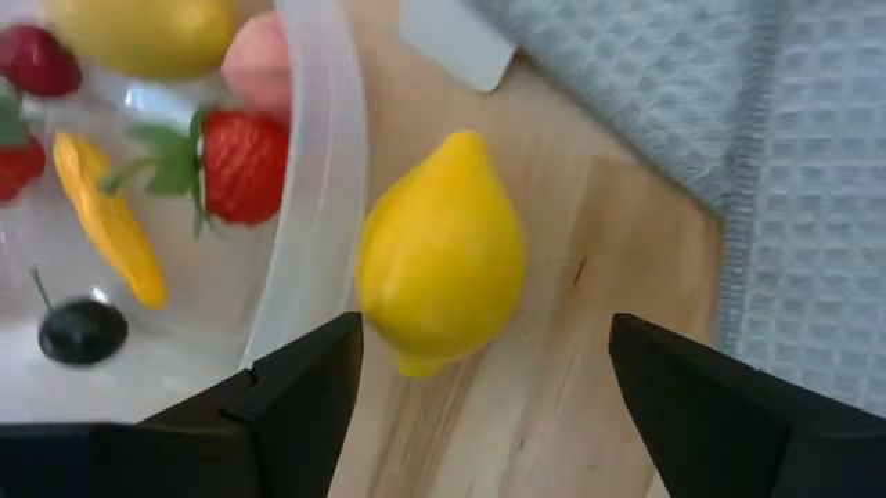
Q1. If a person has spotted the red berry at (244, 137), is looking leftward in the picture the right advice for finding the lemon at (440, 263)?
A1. no

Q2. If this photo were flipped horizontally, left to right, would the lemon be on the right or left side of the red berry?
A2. left

